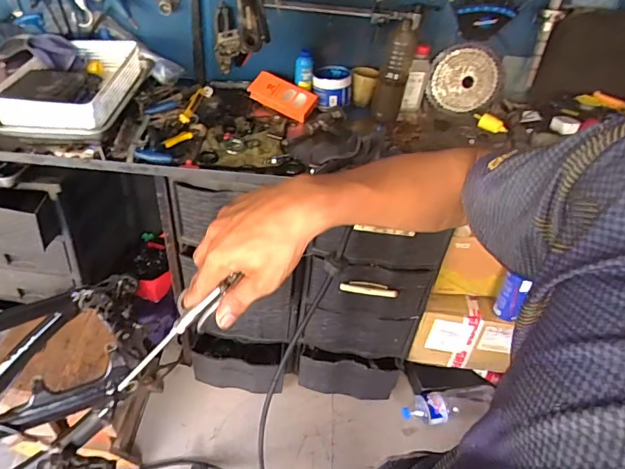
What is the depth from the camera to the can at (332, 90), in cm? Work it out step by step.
Edges: (331, 65), (331, 108)
Real size parallel to the image plane ≈ 11.8 cm
Size in pixels = 108 - 65 = 43 px
Focal length ≈ 450 px
Depth = focal length * real size / size in pixels = 450 * 11.8 / 43 = 123.5 cm
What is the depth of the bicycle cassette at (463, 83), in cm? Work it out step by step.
Edges: (427, 77), (502, 77)
Real size parallel to the image plane ≈ 19.9 cm
Size in pixels = 502 - 427 = 75 px
Depth = focal length * real size / size in pixels = 450 * 19.9 / 75 = 119.4 cm
